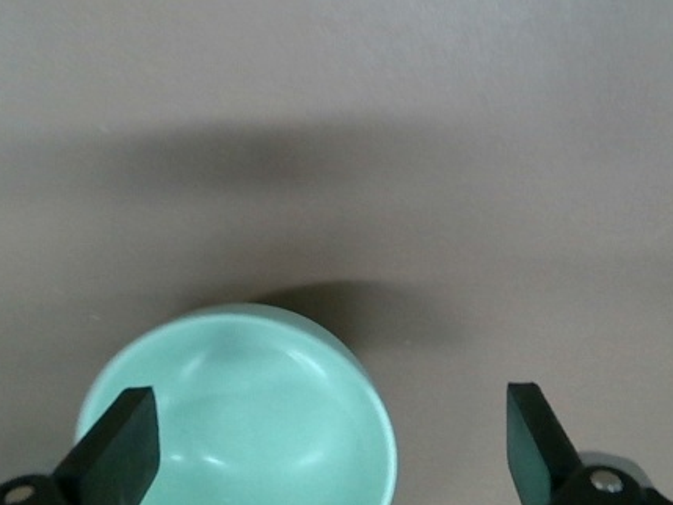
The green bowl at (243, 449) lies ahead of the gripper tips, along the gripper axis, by 0.122 m.
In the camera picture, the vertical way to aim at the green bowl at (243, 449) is down.
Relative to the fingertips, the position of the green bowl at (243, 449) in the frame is lower.
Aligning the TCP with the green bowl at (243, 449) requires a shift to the left.
